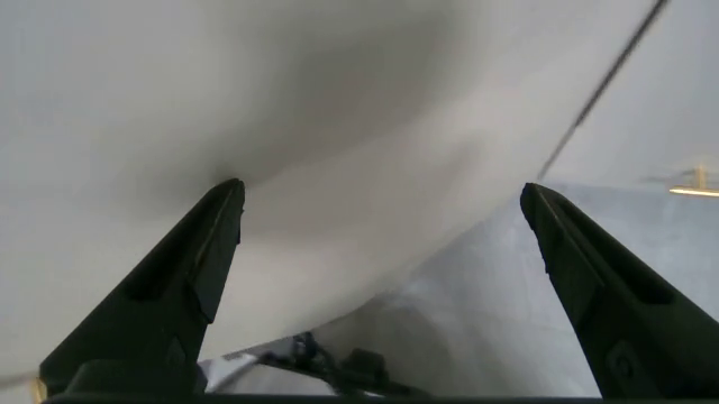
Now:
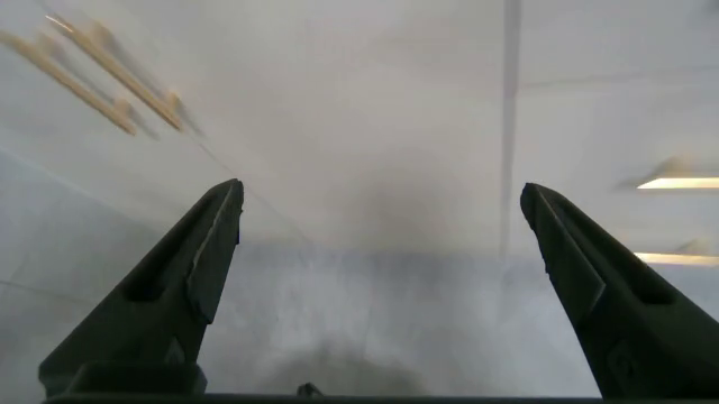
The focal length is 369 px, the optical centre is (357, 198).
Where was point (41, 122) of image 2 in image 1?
out of view
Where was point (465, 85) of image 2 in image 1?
out of view
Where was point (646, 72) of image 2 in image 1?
out of view
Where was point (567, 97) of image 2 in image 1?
out of view
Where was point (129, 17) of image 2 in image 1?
out of view
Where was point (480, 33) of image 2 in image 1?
out of view
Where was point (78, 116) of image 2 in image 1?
out of view
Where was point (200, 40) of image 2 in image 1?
out of view
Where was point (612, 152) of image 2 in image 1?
out of view
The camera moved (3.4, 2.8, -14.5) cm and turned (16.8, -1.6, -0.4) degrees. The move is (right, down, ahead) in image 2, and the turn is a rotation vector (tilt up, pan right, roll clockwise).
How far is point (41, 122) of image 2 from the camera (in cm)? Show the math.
Match in image 1: out of view, so can't triangulate
Depth ≈ 51.8 cm
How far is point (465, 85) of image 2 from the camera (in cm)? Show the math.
Match in image 1: out of view, so can't triangulate
Depth ≈ 32.9 cm
